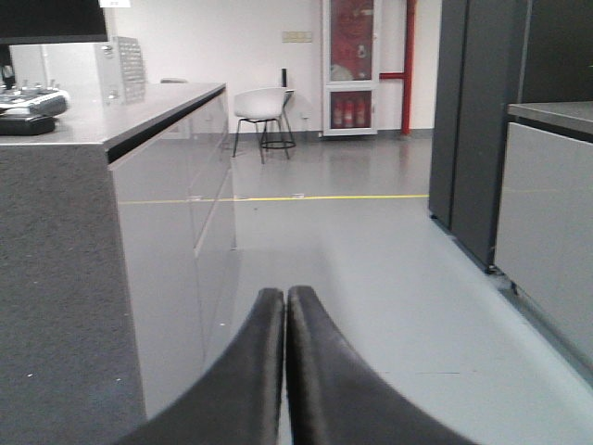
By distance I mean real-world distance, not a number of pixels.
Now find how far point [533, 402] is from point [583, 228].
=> roughly 0.58 m
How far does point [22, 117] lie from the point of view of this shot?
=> roughly 0.77 m
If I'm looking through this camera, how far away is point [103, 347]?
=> roughly 0.79 m
